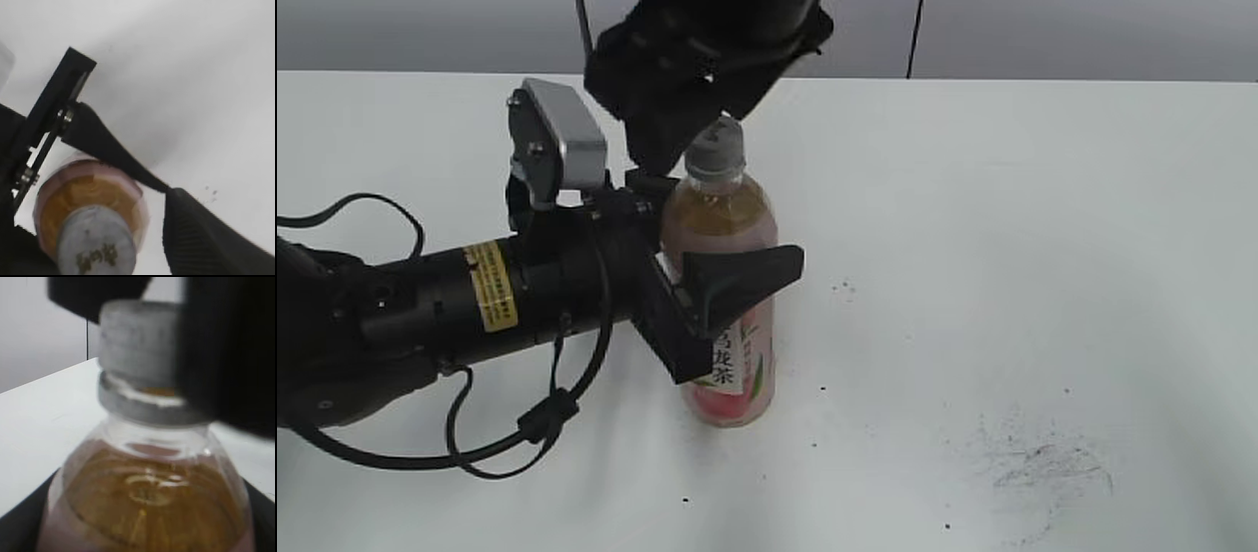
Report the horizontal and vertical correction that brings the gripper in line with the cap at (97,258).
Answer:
Right 0.1in; down 0.4in.
